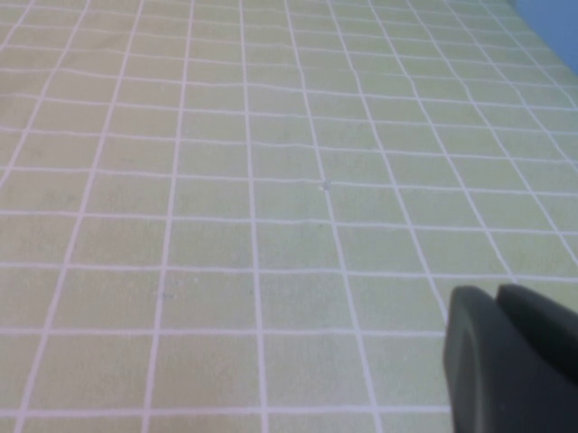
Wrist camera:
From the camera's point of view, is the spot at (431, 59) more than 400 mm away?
Yes.
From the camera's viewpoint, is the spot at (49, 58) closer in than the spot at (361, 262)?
No.
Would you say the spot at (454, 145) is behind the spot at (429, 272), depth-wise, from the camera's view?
Yes.
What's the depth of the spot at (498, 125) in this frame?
The spot at (498, 125) sits about 452 mm away.
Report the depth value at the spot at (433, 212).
The depth is 366 mm.
